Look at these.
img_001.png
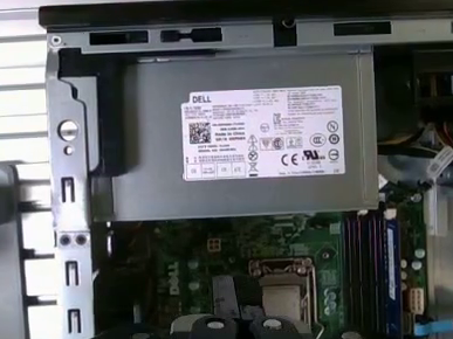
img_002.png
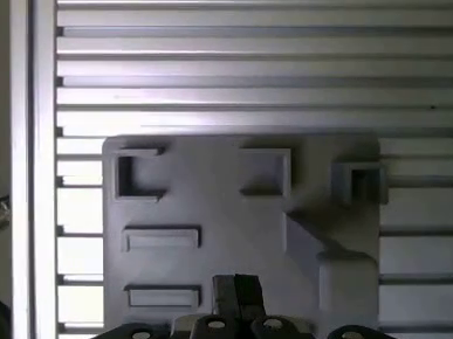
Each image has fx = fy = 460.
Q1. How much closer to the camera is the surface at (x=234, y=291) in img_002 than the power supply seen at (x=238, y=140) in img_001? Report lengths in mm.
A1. 71 mm

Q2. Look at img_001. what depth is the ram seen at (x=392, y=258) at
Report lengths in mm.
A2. 357 mm

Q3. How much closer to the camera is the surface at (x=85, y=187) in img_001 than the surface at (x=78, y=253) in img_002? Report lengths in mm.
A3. 159 mm

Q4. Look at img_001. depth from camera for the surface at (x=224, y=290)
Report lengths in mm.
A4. 156 mm

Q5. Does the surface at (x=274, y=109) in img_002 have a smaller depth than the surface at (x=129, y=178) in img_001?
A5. No

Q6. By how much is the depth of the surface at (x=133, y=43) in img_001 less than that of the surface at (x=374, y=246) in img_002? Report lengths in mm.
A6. 166 mm

